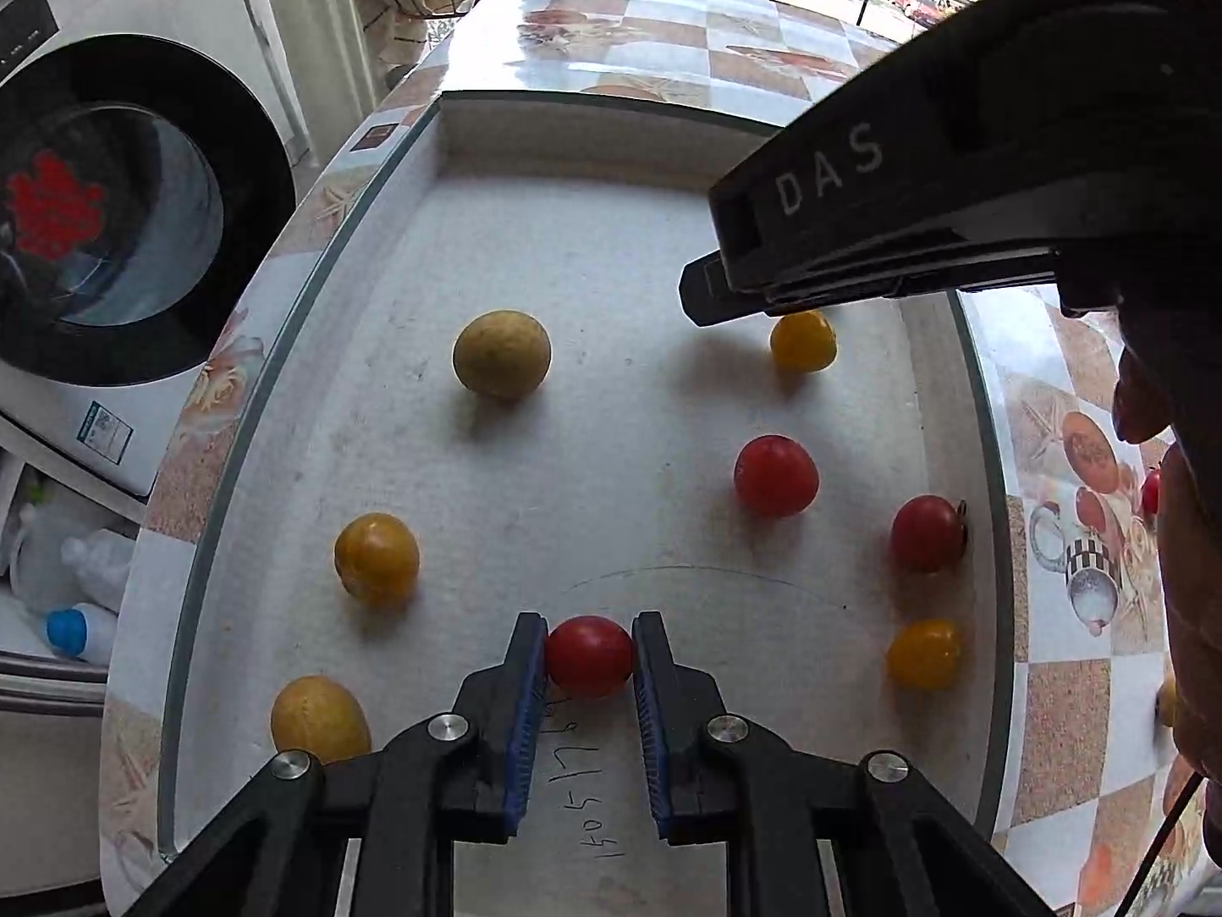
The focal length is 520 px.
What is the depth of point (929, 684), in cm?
11.5
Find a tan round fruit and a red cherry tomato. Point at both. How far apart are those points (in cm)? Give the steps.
Tan round fruit: pixel (503, 352), depth ≈ 13.4 cm
Red cherry tomato: pixel (776, 478), depth ≈ 12.7 cm
Offset across the image ≈ 7.8 cm
Depth offset = 13.4 - 12.7 = 0.7 cm
Straight-line distance = sqrt(offset across the image^2 + depth offset^2) = sqrt(7.8^2 + 0.7^2) = 7.8 cm
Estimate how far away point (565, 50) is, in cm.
25.2
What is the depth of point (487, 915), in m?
0.104
